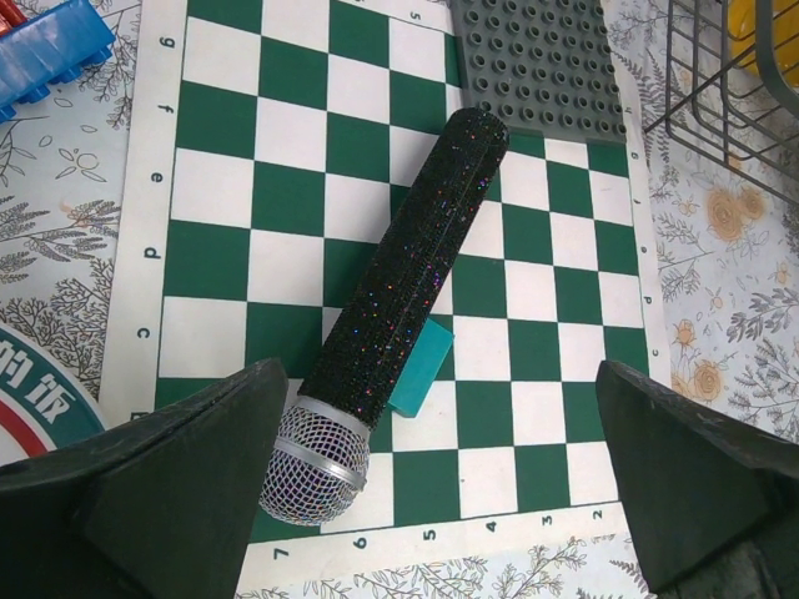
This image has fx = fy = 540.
<question>Against the chessboard at (296, 100) as a reference, what is the depth of the plate at (3, 406) relative to the camera? Answer farther or closer.</question>
<answer>Closer</answer>
<question>In the photo, does the plate at (3, 406) lie right or left of the chessboard at (296, 100)?</question>
<answer>Left</answer>
<question>Where is the chessboard at (296, 100) vertically in the frame compared to the plate at (3, 406), up or down?</question>
<answer>Up</answer>
